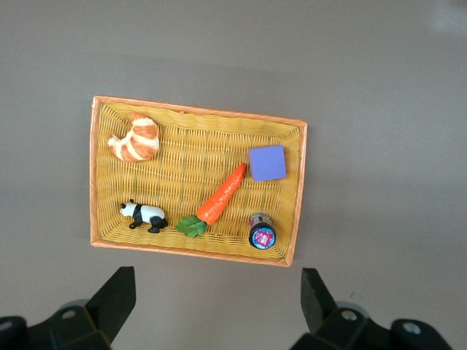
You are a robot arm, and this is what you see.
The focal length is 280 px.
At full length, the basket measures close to 0.395 m.
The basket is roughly 0.277 m across.
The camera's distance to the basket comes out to 0.578 m.
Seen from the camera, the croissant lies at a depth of 0.526 m.
